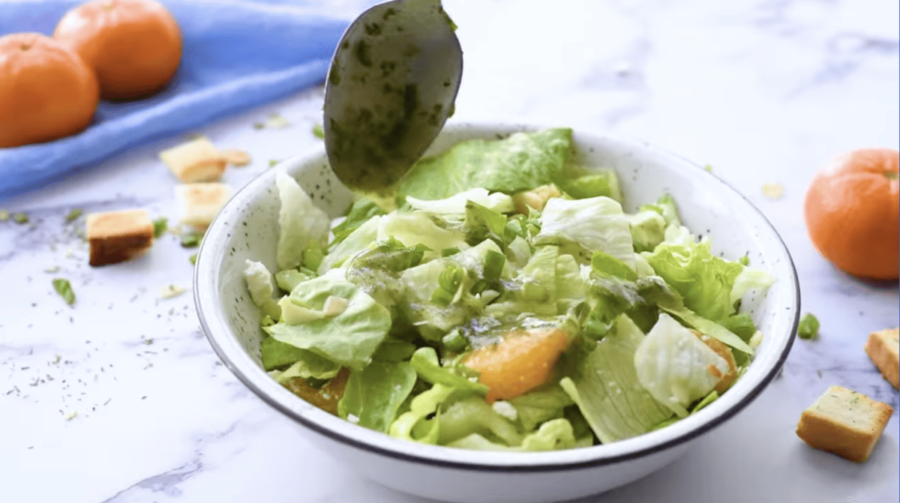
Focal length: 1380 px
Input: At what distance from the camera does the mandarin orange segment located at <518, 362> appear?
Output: 45.7 centimetres from the camera.
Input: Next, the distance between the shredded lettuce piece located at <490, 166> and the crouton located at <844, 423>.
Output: That's roughly 17.2 centimetres.
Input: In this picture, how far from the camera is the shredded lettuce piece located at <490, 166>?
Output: The camera is 56.6 centimetres from the shredded lettuce piece located at <490, 166>.
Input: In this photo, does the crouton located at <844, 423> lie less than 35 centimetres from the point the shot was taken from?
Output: No.
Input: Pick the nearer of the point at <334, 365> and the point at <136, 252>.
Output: I'd say the point at <334, 365>.
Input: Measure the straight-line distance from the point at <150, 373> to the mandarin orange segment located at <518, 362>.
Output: 17.2 centimetres
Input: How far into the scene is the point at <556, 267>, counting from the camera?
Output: Roughly 49.6 centimetres from the viewpoint.
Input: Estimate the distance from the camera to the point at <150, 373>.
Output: Approximately 55.2 centimetres.
